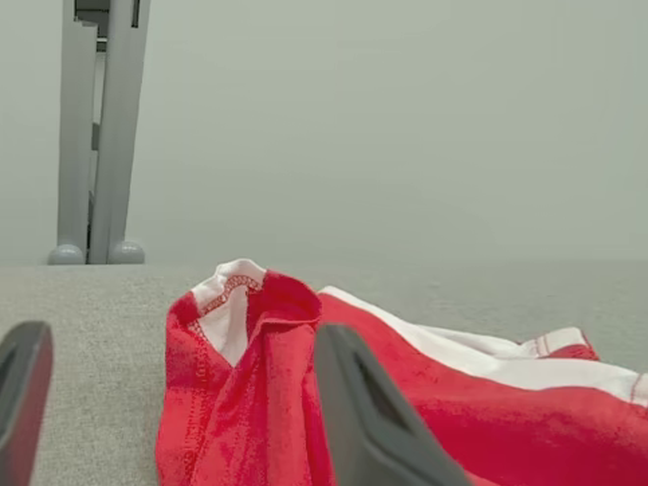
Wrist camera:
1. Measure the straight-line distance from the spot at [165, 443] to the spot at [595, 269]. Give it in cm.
45.7
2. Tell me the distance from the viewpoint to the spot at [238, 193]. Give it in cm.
75.3
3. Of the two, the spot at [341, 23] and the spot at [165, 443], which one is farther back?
spot at [341, 23]
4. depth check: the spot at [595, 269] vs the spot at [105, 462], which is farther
spot at [595, 269]
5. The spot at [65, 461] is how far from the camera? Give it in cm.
23.6
